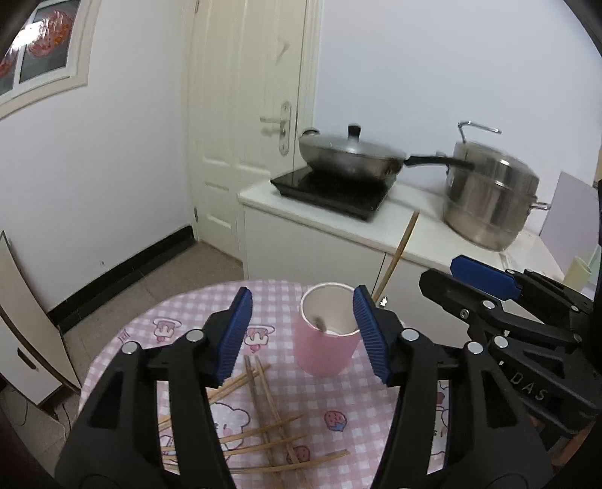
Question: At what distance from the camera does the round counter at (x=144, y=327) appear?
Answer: About 29.3 cm.

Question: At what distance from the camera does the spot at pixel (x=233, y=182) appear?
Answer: About 130.2 cm.

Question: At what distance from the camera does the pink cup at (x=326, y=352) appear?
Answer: About 23.2 cm.

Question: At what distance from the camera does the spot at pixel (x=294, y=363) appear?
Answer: About 28.6 cm.

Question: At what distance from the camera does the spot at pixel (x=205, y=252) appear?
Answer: About 161.1 cm.

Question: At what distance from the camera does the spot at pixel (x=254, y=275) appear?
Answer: About 70.7 cm.

